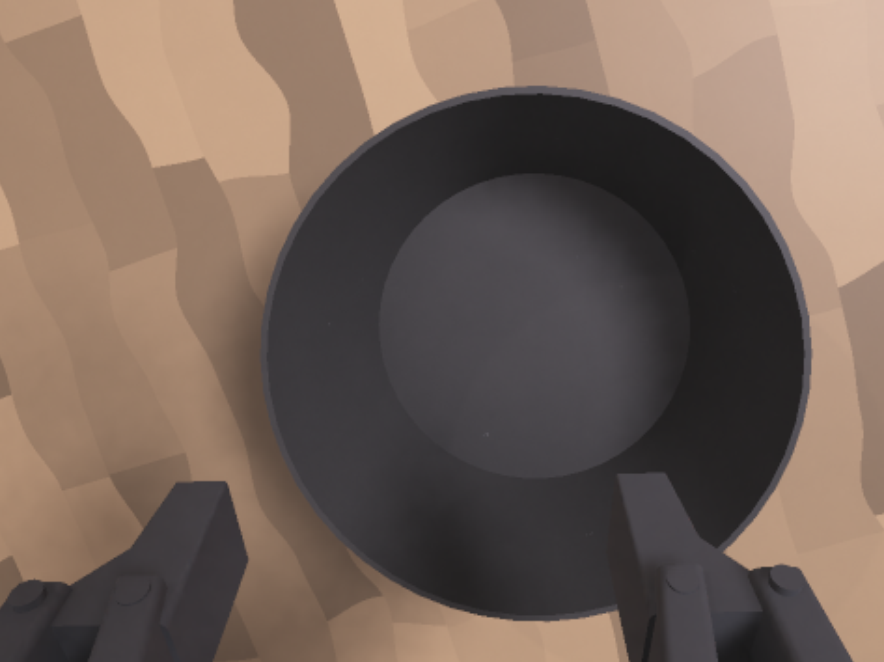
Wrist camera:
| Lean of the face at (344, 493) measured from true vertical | 17° |
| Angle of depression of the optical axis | 76° |
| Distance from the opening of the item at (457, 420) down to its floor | 5 centimeters |
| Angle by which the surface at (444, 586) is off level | 73° |
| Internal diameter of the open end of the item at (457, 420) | 13 centimeters |
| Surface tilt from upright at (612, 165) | 17° |
